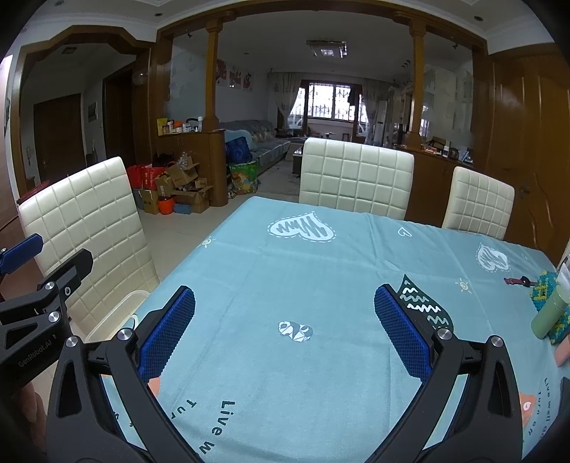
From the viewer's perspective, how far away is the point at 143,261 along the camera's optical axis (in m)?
0.653

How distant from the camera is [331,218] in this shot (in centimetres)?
61.6

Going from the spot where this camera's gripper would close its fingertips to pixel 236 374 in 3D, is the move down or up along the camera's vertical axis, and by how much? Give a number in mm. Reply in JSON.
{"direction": "down", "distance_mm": 148}

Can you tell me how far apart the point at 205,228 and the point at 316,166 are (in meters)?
1.571

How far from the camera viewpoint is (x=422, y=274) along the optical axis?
403mm

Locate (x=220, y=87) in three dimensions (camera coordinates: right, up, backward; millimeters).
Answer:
(-1138, 2521, -3234)

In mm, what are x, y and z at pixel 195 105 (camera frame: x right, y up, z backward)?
(-1124, 1568, -2313)

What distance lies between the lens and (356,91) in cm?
457.7

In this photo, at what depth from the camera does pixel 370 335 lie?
0.286m

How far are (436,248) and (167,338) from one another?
62.4 centimetres

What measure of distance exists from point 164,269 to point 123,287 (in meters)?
0.979

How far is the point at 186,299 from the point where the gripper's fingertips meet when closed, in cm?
5.8

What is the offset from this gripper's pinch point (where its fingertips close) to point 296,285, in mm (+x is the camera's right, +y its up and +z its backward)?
(21, -64, -253)

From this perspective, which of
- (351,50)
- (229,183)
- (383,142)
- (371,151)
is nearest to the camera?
(371,151)

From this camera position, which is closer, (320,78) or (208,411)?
(208,411)

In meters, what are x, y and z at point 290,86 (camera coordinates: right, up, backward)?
(0.150, 3.674, -4.827)

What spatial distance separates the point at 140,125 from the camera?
6.769 ft

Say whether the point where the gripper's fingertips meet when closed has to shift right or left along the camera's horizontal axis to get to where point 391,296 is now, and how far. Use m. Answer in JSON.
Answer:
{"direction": "right", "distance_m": 0.051}

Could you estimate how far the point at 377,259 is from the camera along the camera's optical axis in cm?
45.1

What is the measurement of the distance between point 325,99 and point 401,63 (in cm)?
233.8

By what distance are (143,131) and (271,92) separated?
13.129 feet

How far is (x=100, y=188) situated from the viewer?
1.525ft

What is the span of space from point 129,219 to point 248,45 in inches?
162.95

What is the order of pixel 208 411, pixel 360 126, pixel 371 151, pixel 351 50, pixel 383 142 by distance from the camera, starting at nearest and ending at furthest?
pixel 208 411
pixel 371 151
pixel 351 50
pixel 383 142
pixel 360 126

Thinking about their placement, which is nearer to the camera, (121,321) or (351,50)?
(121,321)

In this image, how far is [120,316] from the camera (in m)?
0.448

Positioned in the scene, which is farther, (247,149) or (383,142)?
(383,142)
